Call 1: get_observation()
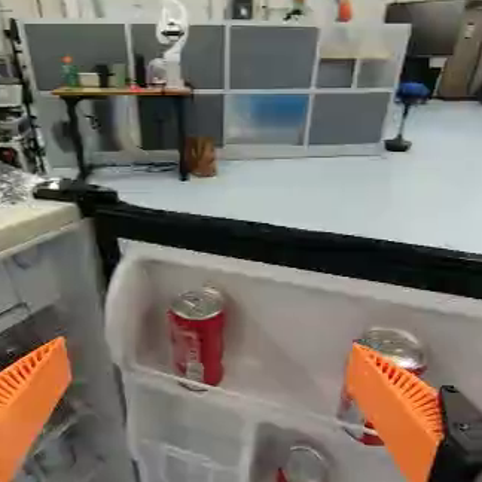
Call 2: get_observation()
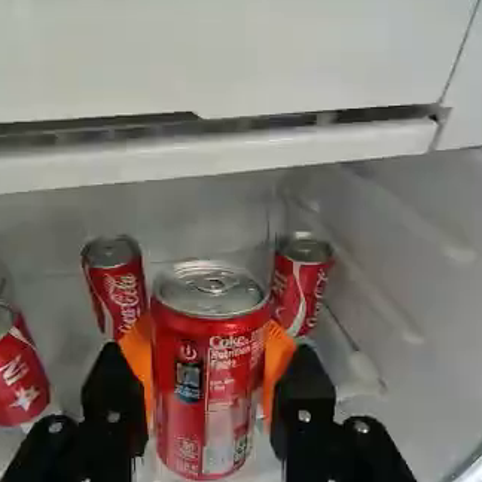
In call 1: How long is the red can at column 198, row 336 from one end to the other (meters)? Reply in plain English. Around 0.097 m long.
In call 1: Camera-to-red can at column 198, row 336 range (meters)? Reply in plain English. It's roughly 0.361 m from the lens.
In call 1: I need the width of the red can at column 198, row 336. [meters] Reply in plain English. About 0.054 m across.
